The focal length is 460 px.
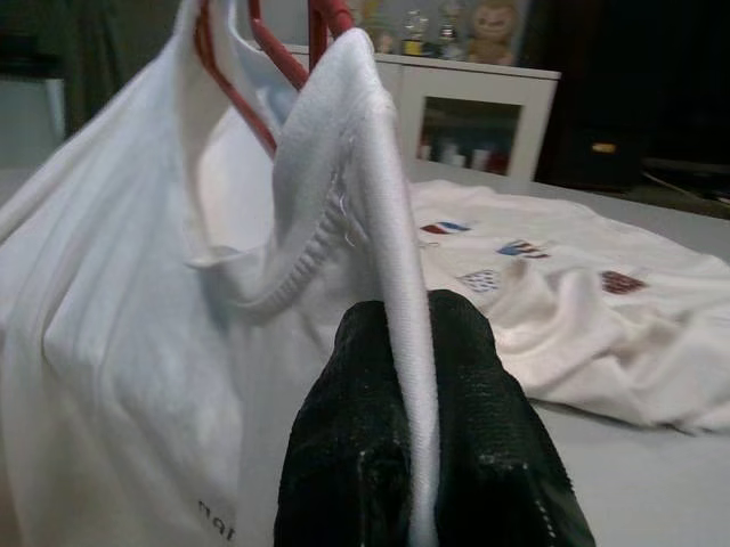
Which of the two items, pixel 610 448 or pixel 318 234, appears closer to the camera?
pixel 318 234

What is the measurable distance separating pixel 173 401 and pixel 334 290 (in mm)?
121

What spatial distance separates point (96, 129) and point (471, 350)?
28.3 centimetres

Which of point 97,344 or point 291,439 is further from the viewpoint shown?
point 97,344

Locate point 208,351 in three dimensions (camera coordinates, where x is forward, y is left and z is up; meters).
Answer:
(0.191, 0.066, -0.034)

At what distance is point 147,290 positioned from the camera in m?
0.22

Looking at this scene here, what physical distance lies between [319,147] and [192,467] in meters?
0.14

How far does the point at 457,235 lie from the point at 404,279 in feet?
1.45

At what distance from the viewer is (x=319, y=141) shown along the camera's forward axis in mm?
98

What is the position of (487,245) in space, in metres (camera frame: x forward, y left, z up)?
(0.481, -0.129, 0.026)

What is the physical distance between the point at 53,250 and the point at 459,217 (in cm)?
43.6

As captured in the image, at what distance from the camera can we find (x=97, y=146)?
10.47 inches

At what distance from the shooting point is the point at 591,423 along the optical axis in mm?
239

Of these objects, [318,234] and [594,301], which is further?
[594,301]

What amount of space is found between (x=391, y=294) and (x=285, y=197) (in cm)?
5.8

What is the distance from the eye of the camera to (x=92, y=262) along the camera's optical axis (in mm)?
240

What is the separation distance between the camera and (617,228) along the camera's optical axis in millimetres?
601

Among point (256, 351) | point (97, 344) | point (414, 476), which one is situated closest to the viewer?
point (414, 476)

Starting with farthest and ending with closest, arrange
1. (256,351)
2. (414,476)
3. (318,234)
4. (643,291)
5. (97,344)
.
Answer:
(643,291) > (97,344) > (256,351) > (318,234) > (414,476)

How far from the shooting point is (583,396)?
0.23 m

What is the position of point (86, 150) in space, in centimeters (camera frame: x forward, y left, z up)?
(26.8, 16.5, 7.0)

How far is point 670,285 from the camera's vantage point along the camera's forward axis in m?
0.42

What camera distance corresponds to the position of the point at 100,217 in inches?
9.73
